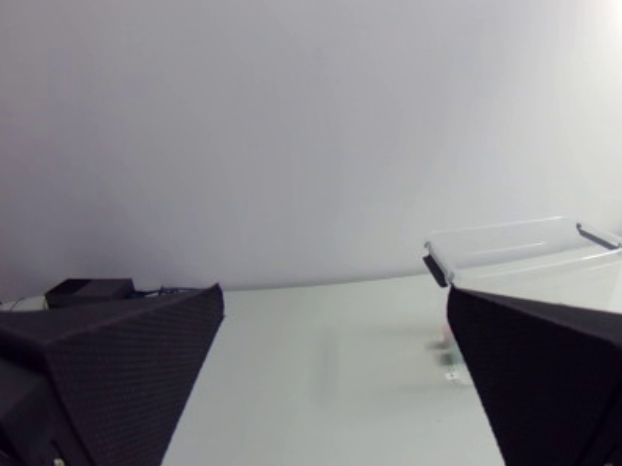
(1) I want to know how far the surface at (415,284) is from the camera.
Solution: 758 millimeters.
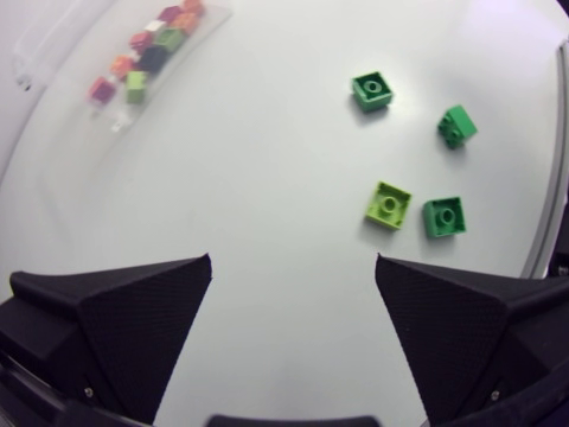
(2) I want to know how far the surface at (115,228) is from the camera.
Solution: 277 millimeters.
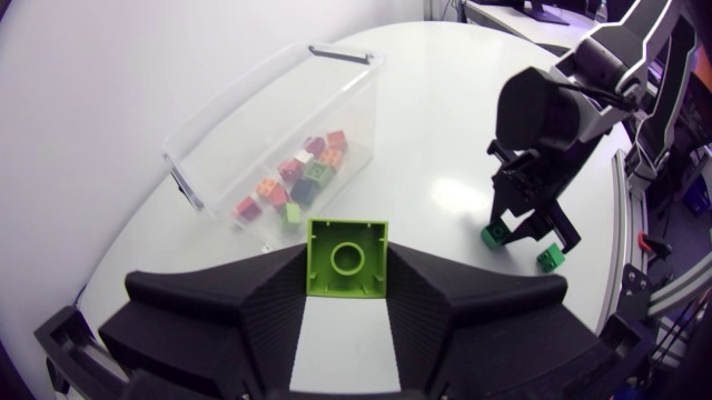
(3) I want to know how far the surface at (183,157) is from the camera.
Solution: 298 millimeters.
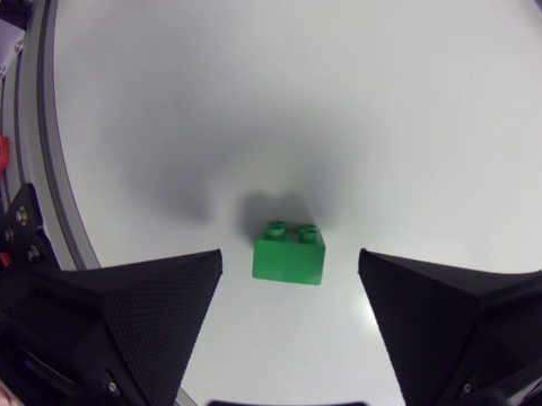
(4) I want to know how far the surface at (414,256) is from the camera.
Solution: 134 millimeters.
